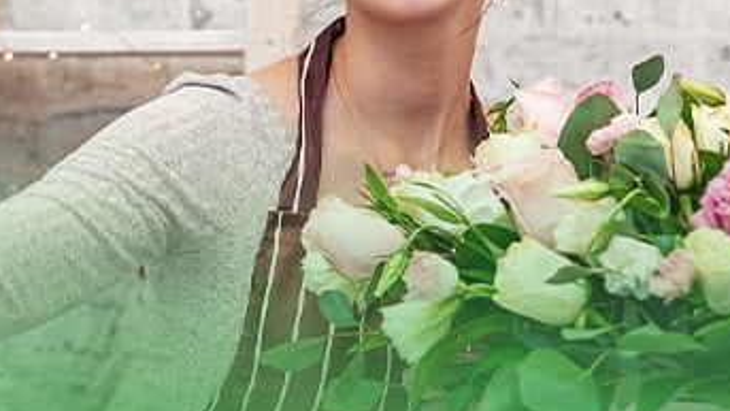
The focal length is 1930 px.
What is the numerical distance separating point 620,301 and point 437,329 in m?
0.08

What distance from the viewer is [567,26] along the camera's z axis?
3069 millimetres

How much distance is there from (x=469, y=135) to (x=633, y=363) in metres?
0.90

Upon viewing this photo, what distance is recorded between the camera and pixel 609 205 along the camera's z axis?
0.82 metres

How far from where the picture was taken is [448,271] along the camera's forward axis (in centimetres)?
82

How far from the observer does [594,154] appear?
0.85m

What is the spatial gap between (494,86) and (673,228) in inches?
89.6

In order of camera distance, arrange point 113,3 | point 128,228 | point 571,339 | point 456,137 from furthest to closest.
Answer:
point 113,3 → point 456,137 → point 128,228 → point 571,339

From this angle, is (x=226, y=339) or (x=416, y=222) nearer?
(x=416, y=222)

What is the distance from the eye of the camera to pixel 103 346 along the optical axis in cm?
306

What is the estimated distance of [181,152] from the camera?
4.83 feet

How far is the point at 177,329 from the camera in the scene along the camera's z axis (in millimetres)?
1543

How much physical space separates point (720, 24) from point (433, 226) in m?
2.31

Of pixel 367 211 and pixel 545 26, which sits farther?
pixel 545 26

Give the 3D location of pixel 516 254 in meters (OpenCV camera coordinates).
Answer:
(0.06, 0.02, 0.79)

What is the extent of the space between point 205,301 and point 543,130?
67cm

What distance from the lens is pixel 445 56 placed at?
160cm

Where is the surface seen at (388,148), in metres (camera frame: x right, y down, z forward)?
(0.02, -0.05, 1.60)

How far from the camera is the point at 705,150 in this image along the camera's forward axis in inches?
33.4

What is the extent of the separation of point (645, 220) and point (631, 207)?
0.01m

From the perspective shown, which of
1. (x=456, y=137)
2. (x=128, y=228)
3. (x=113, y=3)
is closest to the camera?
(x=128, y=228)

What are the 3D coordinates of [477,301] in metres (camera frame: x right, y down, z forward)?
(0.05, 0.04, 0.84)

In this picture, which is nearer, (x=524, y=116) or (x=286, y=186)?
(x=524, y=116)
